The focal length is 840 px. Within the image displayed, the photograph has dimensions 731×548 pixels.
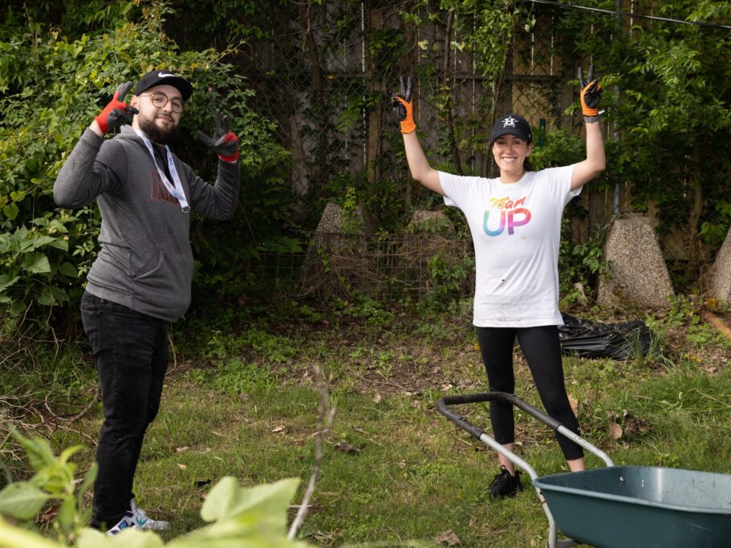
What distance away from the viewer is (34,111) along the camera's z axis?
20.7ft

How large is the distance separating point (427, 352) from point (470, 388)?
887mm

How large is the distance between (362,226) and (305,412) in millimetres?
3046

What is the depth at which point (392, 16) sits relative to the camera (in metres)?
8.84

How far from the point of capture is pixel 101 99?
629 centimetres

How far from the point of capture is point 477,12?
8.38 meters

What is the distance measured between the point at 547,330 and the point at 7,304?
3721mm

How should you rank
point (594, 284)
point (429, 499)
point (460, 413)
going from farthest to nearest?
point (594, 284), point (460, 413), point (429, 499)

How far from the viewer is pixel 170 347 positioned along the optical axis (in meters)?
6.65

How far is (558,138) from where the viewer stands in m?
8.18

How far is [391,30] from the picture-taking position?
8.78 m

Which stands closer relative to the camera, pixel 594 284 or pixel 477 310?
pixel 477 310

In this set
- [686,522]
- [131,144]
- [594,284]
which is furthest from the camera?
[594,284]

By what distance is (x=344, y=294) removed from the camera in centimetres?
791

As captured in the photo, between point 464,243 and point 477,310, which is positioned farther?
point 464,243

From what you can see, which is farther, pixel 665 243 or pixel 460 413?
pixel 665 243

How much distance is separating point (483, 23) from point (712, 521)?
22.0ft

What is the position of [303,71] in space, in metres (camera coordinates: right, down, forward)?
(-0.65, -2.13, 8.88)

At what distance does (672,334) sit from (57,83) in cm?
536

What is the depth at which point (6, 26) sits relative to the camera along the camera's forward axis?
6979mm

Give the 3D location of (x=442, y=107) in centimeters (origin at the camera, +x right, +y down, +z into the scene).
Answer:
(77, -167, 850)

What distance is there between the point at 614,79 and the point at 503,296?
440 centimetres

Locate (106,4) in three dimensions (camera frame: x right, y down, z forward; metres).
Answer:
(-2.21, -2.30, 7.19)
